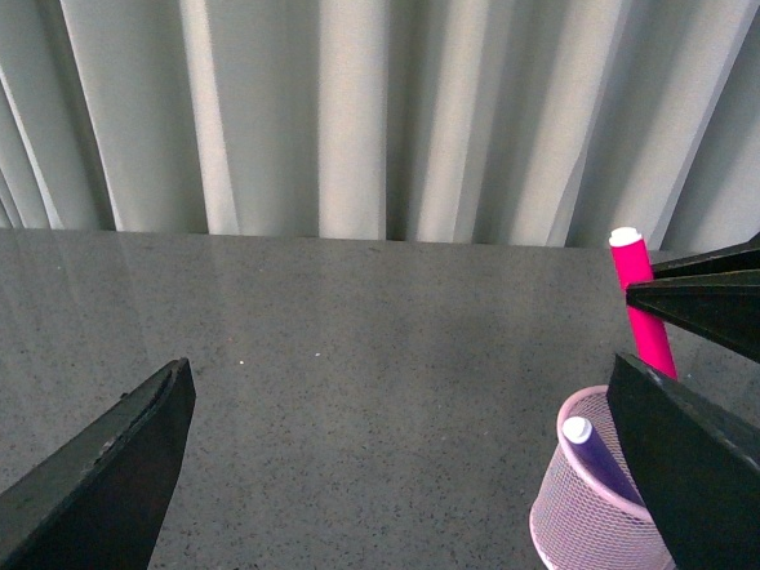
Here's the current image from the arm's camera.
Operator: For the hand to aim right at the cup @ column 586, row 507, up or down according to its camera? Tell me briefly.
Robot: Down, in its own frame.
Operator: tcp to the cup @ column 586, row 507 along the approach axis, how far
I need it in inches. Tell me briefly.
Robot: 3.6 in forward.
Operator: What lateral correction lines the TCP up with the cup @ column 586, row 507? I need it in inches. Tell me briefly.
Robot: 4.6 in to the right.
